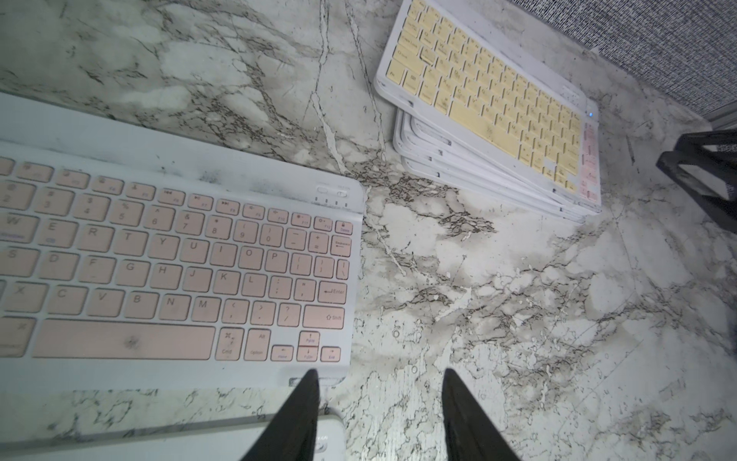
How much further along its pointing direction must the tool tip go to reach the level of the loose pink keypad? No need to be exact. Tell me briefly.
The loose pink keypad: 7 centimeters.
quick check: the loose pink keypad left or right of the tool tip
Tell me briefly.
Left, I think.
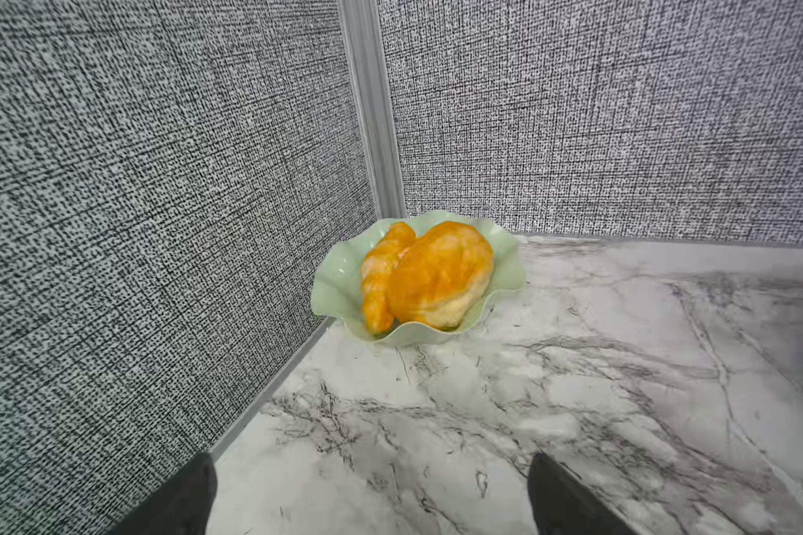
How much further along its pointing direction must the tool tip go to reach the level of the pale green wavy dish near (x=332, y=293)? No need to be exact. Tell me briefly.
The pale green wavy dish near (x=332, y=293): 24 centimeters.
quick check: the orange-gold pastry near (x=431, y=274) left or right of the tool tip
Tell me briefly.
Right, I think.
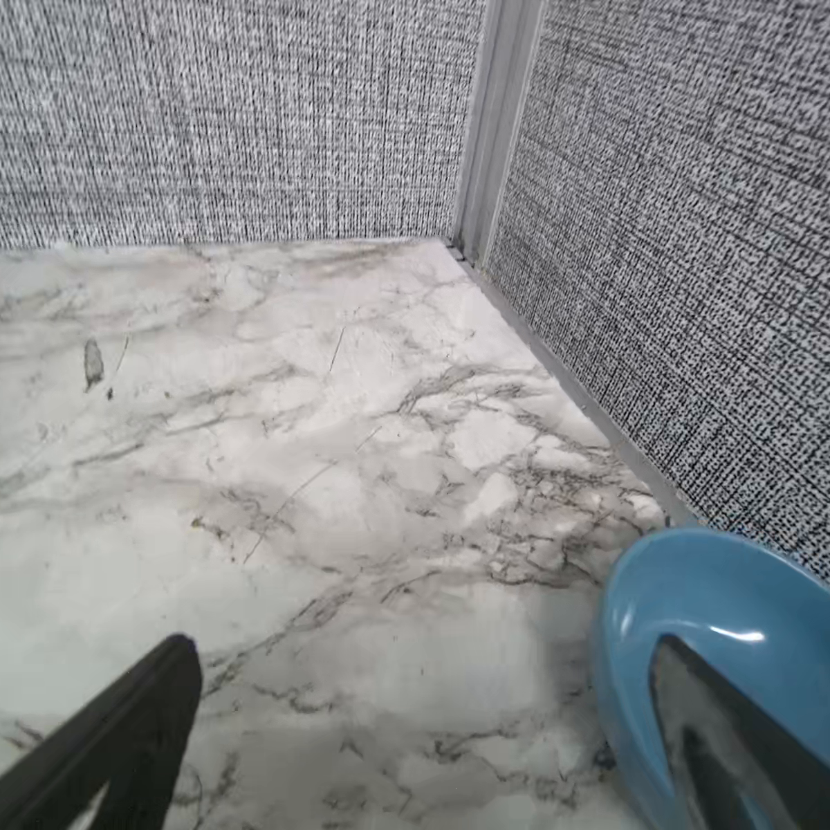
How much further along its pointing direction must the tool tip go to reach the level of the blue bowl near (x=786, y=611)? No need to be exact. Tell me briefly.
The blue bowl near (x=786, y=611): 8 centimeters.
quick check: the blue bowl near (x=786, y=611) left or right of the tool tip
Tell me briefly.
Right, I think.
